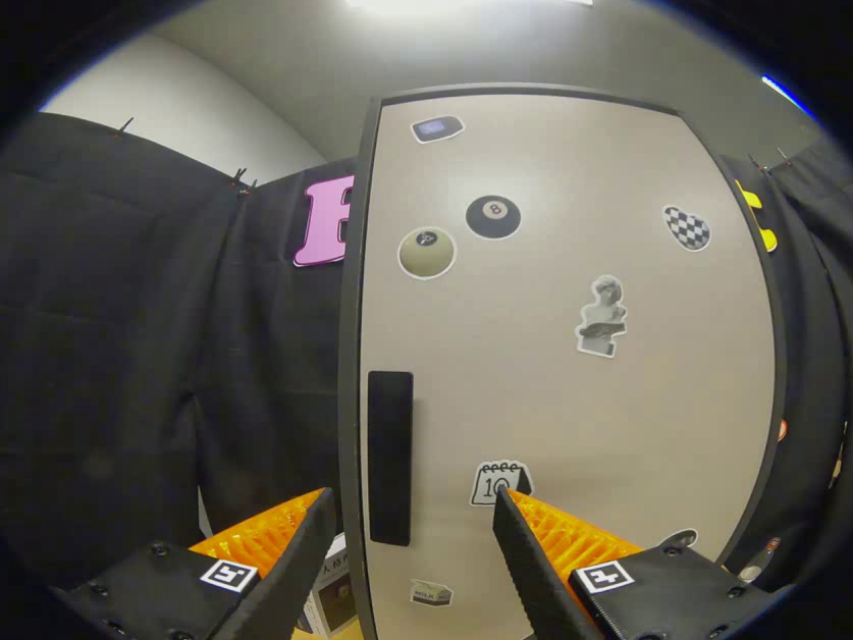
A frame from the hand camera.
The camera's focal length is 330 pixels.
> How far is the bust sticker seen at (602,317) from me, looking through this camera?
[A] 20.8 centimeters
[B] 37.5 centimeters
A
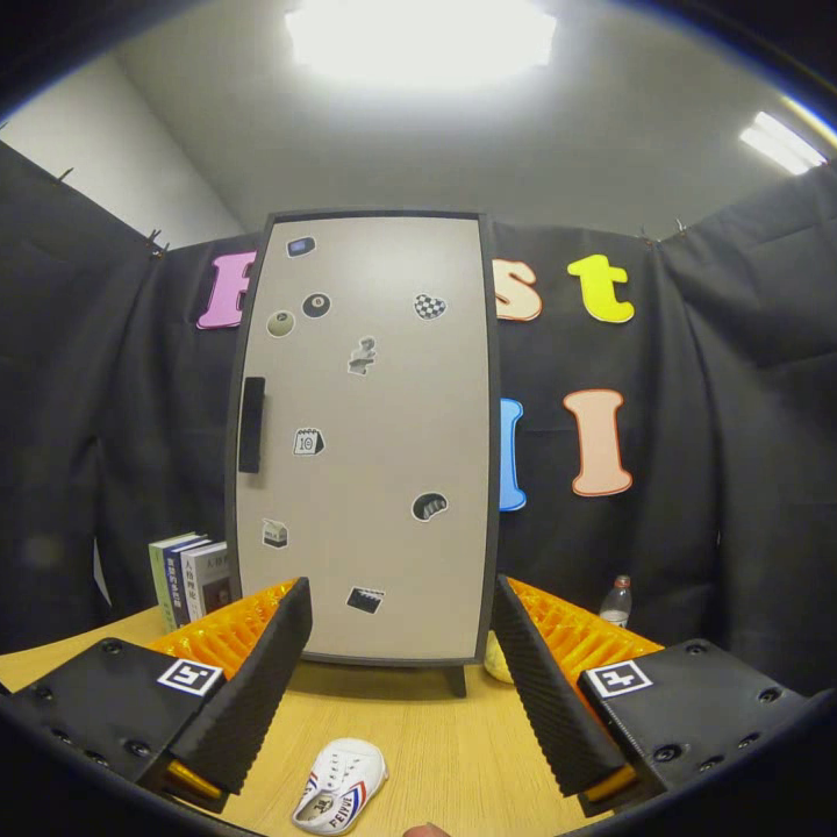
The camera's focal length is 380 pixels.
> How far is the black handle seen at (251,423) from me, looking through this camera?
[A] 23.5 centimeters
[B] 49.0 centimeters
B
